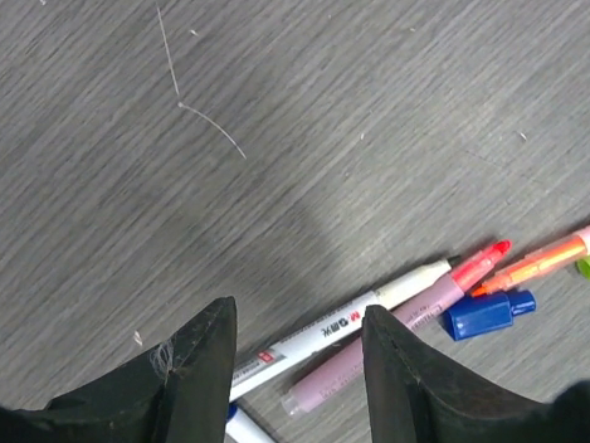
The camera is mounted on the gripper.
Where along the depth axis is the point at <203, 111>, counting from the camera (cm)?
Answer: 17 cm
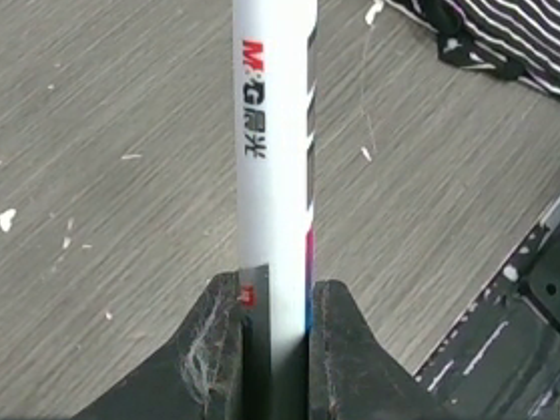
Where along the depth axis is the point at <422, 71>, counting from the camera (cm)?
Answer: 44 cm
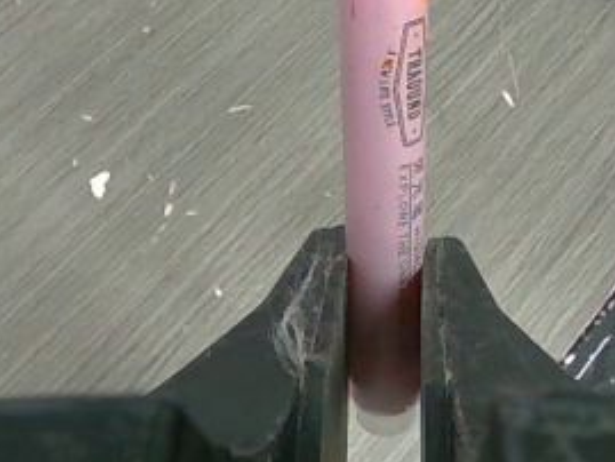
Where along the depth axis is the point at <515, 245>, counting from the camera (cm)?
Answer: 40 cm
